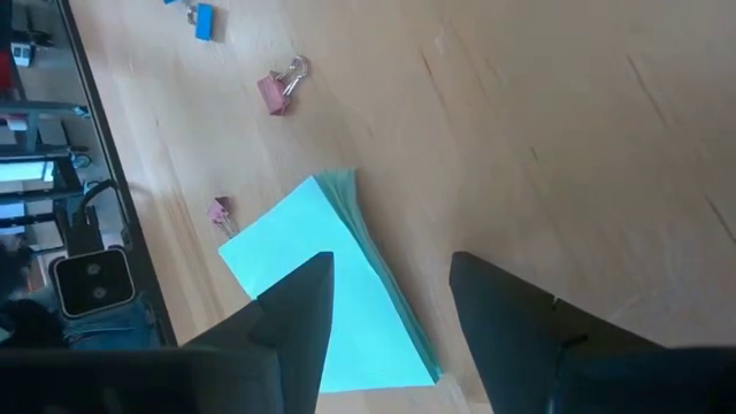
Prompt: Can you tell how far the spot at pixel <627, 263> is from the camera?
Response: approx. 8.0 centimeters

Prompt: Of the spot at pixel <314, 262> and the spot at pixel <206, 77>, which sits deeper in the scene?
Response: the spot at pixel <206, 77>

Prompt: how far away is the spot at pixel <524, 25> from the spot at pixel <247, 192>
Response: approx. 13.6 centimeters

